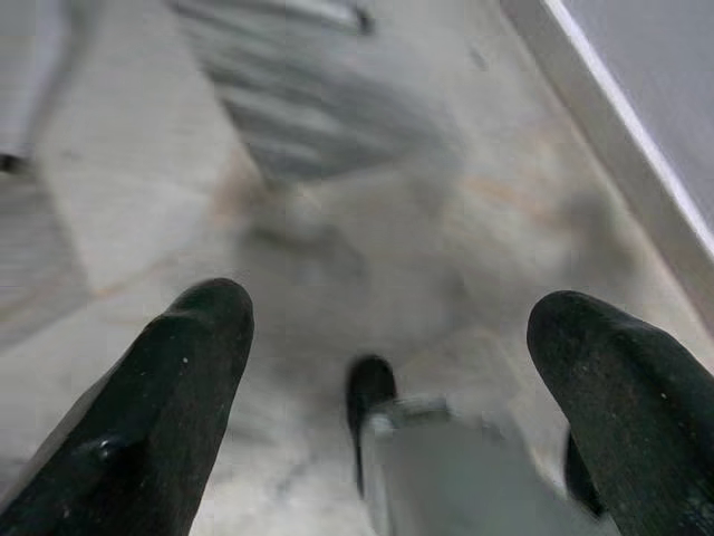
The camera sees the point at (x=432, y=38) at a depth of 72.7 cm.
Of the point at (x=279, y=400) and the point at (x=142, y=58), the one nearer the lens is the point at (x=279, y=400).
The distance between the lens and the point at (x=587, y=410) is 8.1 cm.
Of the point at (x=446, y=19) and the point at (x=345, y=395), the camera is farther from the point at (x=446, y=19).
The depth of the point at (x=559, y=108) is 68.3 cm.
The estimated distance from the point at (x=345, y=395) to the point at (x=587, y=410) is 54.6 cm.
